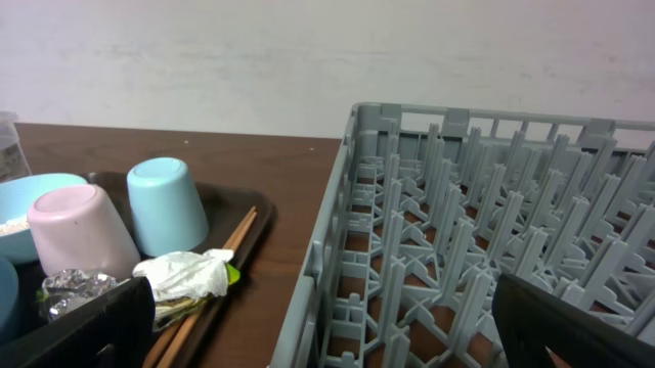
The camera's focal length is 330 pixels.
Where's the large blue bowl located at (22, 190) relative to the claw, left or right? Left.
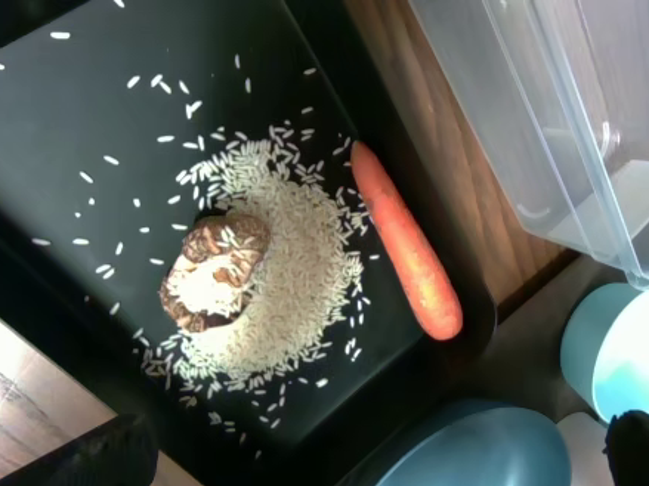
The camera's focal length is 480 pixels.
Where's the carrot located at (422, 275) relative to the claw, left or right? Right.
